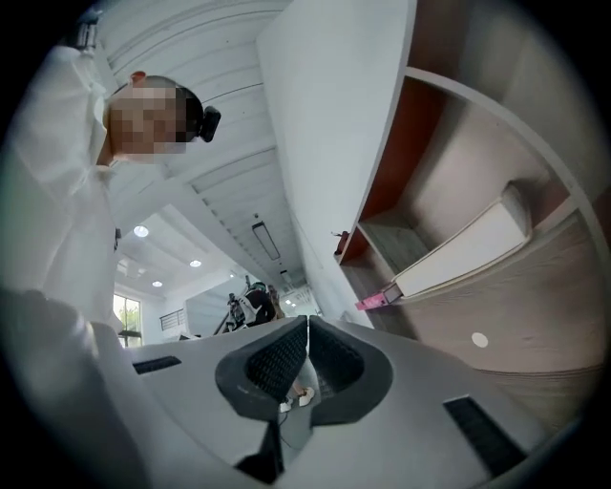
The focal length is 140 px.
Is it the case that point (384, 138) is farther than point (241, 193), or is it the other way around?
point (241, 193)

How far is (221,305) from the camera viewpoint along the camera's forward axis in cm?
375.5

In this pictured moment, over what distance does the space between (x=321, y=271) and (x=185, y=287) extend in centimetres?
547.7

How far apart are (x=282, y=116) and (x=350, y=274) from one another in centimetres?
121.2

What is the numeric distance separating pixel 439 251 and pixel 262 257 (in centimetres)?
374.0

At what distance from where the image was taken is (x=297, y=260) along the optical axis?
15.178 feet

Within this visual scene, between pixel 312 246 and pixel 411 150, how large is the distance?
1624 mm

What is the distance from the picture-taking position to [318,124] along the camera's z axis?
0.527 meters

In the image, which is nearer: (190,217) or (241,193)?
(190,217)

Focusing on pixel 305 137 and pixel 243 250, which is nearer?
pixel 305 137

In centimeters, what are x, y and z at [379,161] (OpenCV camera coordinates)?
(11.6, -13.7, 20.2)

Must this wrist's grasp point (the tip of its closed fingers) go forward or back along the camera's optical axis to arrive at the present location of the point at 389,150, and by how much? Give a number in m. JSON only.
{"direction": "forward", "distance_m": 0.080}

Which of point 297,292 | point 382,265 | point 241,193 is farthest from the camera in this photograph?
point 297,292

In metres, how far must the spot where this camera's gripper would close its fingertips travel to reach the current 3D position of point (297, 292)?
5.781

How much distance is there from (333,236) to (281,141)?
105.6 cm

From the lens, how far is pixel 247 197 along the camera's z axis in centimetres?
203.2

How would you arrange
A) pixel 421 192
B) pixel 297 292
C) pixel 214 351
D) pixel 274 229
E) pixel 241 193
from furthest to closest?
pixel 297 292, pixel 274 229, pixel 241 193, pixel 421 192, pixel 214 351

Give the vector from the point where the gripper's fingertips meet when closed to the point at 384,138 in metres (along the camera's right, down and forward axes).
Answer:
(0.120, -0.213, 0.065)

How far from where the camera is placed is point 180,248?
3199 millimetres

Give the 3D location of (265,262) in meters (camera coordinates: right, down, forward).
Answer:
(-1.189, 0.451, 3.901)

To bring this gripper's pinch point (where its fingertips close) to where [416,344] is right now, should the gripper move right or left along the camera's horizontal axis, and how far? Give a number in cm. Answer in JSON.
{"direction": "right", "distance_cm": 6.5}

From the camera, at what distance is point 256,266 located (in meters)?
3.754

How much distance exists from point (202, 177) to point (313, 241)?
1588 mm

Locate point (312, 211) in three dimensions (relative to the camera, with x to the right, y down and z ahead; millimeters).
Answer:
(34, -292, 1201)

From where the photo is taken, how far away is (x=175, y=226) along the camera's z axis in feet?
8.696

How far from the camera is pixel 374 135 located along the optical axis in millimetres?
312

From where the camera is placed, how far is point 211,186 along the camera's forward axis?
1.612 metres
